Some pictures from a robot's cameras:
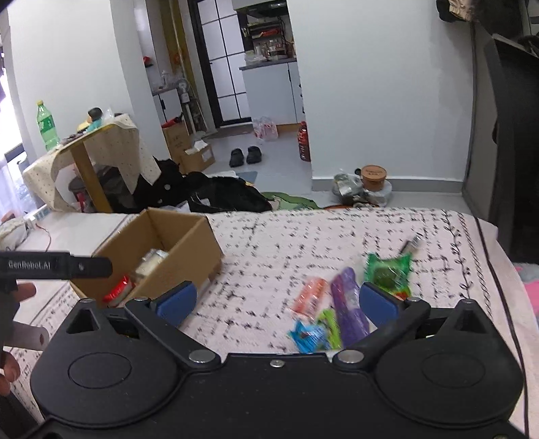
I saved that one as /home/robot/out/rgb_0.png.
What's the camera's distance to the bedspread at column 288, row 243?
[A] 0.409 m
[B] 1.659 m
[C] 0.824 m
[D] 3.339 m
[A]
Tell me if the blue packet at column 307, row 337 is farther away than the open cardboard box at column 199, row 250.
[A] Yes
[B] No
[B]
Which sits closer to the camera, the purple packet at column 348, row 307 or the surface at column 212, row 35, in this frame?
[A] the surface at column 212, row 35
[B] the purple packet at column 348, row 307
[B]
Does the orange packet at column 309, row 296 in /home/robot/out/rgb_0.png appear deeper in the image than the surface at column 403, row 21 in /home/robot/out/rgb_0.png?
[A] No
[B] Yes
[A]
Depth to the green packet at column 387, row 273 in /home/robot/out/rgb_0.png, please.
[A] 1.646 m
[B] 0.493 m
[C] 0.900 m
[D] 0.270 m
[D]
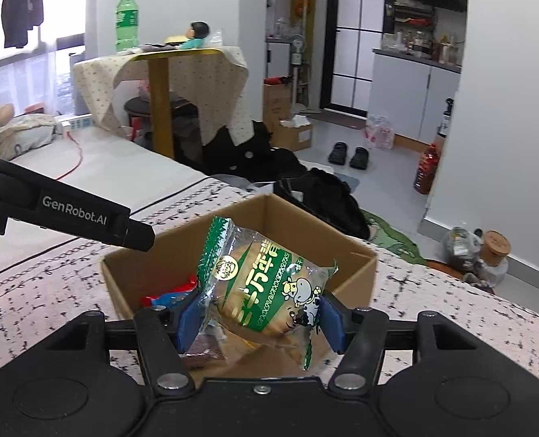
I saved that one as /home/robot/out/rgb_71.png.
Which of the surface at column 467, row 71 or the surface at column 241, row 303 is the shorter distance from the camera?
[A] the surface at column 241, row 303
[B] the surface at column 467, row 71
[A]
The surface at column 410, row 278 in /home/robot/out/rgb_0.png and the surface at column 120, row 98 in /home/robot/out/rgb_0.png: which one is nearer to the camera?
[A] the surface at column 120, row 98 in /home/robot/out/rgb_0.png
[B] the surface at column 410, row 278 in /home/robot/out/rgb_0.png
[B]
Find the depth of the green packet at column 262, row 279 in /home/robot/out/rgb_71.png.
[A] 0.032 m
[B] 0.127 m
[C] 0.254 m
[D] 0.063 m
[B]
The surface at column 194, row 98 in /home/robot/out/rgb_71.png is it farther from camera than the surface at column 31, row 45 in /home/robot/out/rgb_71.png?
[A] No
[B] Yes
[A]
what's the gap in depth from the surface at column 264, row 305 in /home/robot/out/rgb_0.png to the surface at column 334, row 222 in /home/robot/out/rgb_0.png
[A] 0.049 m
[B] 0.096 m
[B]
